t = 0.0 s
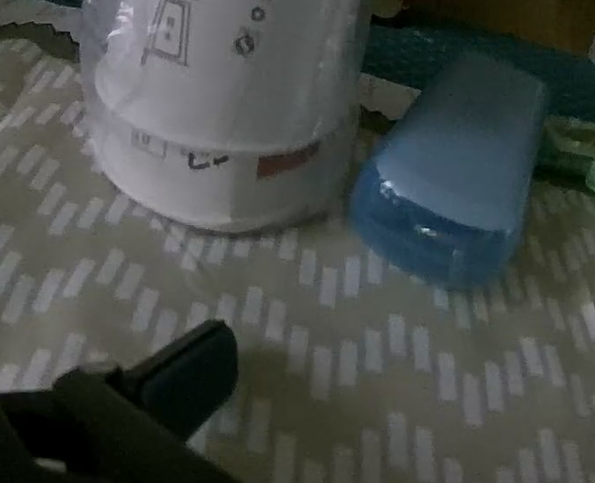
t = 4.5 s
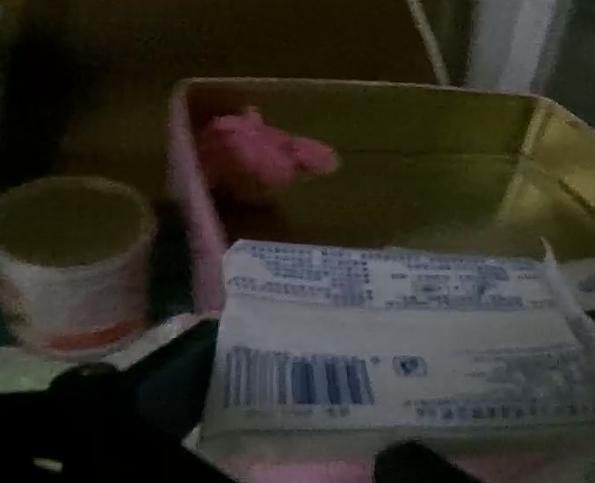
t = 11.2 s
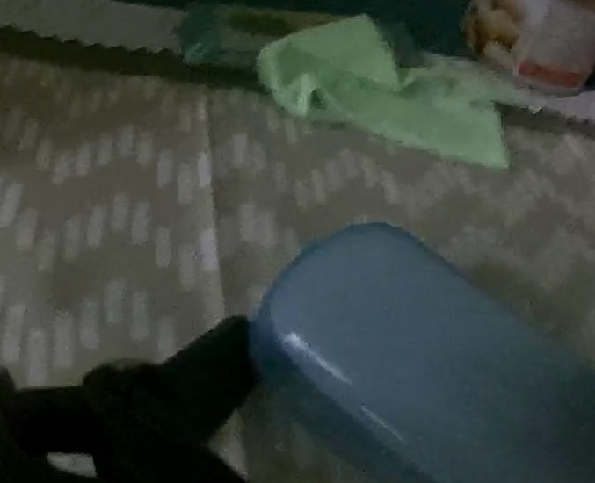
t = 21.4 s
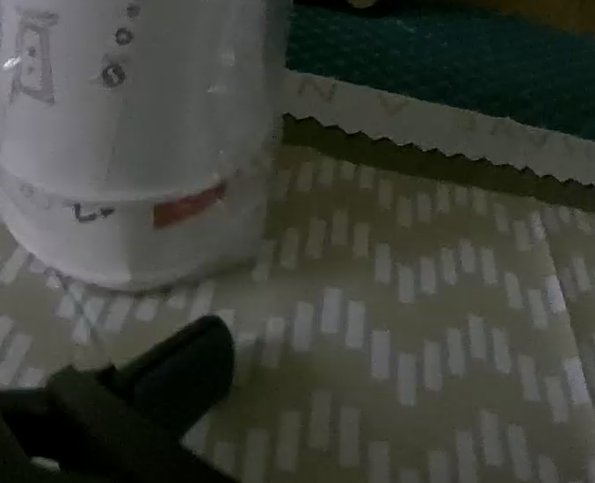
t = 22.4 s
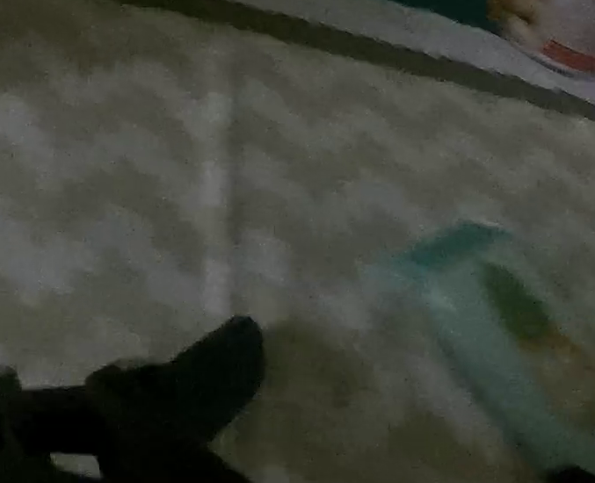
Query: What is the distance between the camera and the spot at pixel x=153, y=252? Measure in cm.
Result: I'd estimate 16.8 cm.
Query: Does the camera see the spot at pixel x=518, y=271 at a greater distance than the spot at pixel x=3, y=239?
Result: Yes
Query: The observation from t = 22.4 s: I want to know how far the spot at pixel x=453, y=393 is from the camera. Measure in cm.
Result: Its depth is about 17.1 cm.
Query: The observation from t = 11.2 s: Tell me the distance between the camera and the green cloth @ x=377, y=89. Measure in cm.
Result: 25.1 cm, roughly.
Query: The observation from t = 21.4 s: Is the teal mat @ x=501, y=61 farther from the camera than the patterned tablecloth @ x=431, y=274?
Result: Yes
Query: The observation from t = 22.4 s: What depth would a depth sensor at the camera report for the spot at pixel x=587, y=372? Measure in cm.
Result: I'd estimate 17.6 cm.
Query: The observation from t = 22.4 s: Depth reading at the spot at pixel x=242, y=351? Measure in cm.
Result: 13.4 cm or so.
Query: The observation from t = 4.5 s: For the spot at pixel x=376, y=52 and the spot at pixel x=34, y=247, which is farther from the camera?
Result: The spot at pixel x=376, y=52 sits farther back.
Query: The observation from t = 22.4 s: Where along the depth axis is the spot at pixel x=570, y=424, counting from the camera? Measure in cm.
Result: I'd estimate 16.2 cm.
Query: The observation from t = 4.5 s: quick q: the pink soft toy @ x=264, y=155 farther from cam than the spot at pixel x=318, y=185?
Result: No
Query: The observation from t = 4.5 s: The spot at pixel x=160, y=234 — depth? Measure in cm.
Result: About 38.5 cm from the camera.
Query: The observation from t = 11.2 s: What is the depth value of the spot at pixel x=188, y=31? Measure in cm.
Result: It's about 26.2 cm away.
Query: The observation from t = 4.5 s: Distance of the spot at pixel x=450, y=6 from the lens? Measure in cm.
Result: Its depth is about 52.8 cm.
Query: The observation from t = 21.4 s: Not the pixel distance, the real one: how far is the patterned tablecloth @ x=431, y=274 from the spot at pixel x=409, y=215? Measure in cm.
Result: Close to 2.7 cm.
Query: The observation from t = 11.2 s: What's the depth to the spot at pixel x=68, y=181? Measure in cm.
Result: 19.3 cm, roughly.
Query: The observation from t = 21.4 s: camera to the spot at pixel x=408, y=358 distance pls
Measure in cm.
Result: Somewhere near 16.4 cm.
